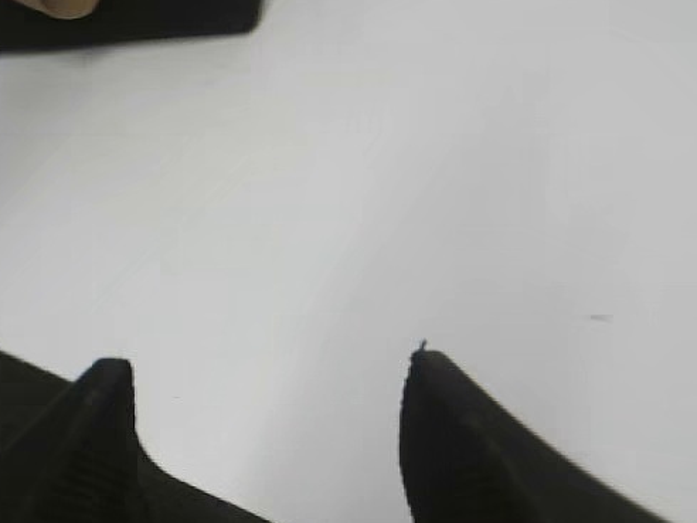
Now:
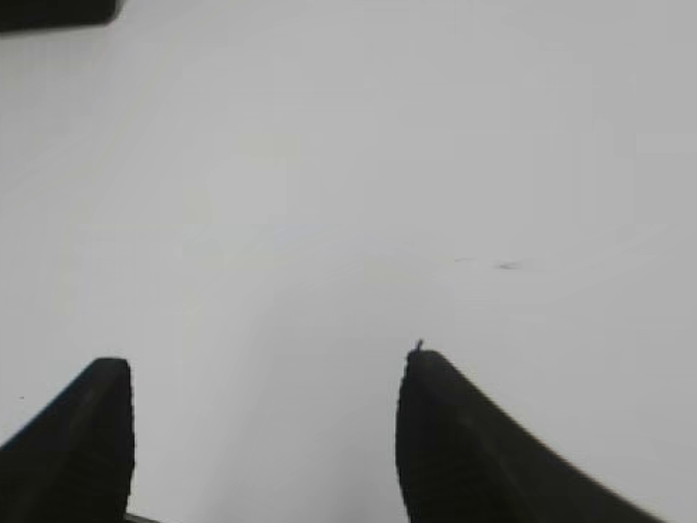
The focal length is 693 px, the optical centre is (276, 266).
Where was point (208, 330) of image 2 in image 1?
[319, 351]
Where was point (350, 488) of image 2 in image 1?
hidden
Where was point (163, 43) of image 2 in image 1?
[299, 55]
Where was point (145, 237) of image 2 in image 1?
[270, 257]
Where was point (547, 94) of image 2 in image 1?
[677, 130]
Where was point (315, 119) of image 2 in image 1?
[435, 146]
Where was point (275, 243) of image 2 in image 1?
[384, 272]
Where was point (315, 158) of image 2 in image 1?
[430, 187]
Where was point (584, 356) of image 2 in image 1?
[660, 411]
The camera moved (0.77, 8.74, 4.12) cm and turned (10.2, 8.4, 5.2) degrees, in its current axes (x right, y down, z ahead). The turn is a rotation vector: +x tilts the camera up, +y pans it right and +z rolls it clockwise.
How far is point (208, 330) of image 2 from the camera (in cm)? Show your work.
In image 1: (319, 351)
Lens distortion: small
Corrected for the turn = (319, 351) rotated by (-10.2, -8.4, -5.2) degrees = (230, 481)
Shift in y = 481 - 330 = 151 px
Pixels from centre = 481 - 266 = 215 px
Depth = (focal length * move down - pixels from centre * move ahead) / shift = (693 * 8.74 - 215 * 4.12) / 151 = (6056.82 - 885.8) / 151 = 5171.02 / 151 = 34.2 cm
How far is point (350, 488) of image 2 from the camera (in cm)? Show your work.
In image 1: hidden, so can't triangulate
Depth by eye ~ 31.0 cm
